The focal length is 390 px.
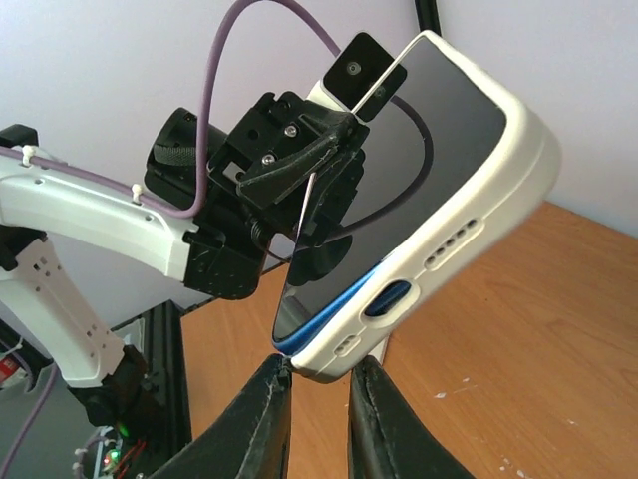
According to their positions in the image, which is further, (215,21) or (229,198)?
(215,21)

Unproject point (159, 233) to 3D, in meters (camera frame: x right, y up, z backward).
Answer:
(-0.132, 0.004, -0.323)

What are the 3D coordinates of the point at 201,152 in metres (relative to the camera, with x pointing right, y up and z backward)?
(-0.079, 0.058, -0.264)

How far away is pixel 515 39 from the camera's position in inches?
24.14

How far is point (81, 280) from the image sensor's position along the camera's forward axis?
0.761m

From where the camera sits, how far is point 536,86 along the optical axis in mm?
618

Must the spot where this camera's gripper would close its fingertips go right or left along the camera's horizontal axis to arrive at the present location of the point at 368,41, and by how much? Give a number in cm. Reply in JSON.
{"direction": "right", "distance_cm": 2.8}

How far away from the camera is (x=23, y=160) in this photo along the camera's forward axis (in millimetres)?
320

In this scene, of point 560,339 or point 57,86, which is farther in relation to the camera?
point 57,86

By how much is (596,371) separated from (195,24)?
753 millimetres

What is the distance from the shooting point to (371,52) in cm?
23.2

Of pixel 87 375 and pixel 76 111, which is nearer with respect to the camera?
pixel 87 375

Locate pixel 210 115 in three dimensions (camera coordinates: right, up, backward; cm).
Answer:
(-19.8, 22.5, -71.5)

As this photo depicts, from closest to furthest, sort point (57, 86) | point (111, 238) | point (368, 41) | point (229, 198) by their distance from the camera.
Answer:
1. point (368, 41)
2. point (229, 198)
3. point (111, 238)
4. point (57, 86)

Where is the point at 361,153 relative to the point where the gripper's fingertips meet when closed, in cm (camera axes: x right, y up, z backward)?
(1.6, 6.7, -6.5)

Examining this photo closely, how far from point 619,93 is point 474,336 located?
1.219 ft

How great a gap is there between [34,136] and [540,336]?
0.600 metres

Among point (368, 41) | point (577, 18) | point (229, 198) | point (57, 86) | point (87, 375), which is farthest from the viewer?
point (57, 86)

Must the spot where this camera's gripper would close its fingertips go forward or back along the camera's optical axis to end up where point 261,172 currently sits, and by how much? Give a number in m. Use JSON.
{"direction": "forward", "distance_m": 0.103}

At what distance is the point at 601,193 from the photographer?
0.596 meters

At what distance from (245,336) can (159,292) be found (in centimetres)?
27.1

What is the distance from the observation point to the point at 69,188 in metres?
0.324

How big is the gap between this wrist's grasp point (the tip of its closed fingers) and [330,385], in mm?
474

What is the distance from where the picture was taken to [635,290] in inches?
19.43

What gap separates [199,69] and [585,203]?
688 millimetres

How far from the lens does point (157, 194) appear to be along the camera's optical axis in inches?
12.33

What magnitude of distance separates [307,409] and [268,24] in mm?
631
